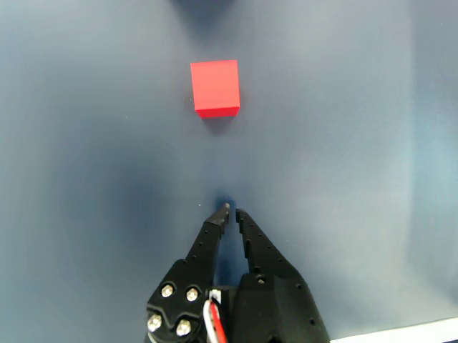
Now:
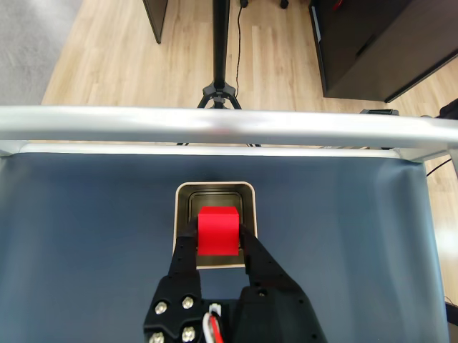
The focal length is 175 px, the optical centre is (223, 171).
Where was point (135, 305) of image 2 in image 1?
[83, 141]
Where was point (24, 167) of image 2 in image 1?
out of view
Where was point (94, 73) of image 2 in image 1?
out of view
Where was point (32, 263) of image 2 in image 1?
out of view
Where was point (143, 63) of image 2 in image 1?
out of view
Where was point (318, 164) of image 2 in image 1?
out of view
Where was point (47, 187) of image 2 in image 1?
out of view
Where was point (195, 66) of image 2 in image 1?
out of view
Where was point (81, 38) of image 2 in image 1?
out of view
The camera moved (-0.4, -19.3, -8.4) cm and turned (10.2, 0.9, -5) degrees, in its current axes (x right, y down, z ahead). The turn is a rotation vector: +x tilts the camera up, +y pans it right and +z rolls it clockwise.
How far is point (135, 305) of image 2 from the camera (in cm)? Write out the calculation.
In image 1: (83, 141)
Lens distortion: small
With the camera's turn undone = (83, 141) rotated by (-10.2, -0.9, 5) degrees = (83, 160)
Parallax in y = 160 - 305 = -145 px
Pixels from centre = 160 - 171 = -11 px
Depth = (focal length * move down - pixels from centre * move ahead) / parallax = (175 * (-19.3) - (-11) * (-8.4)) / (-145) = (-3377.5 - 92.4) / (-145) = -3469.9 / (-145) = 23.9 cm
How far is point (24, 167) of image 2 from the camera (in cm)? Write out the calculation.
In image 1: out of view, so can't triangulate
Depth by eye: about 26.2 cm
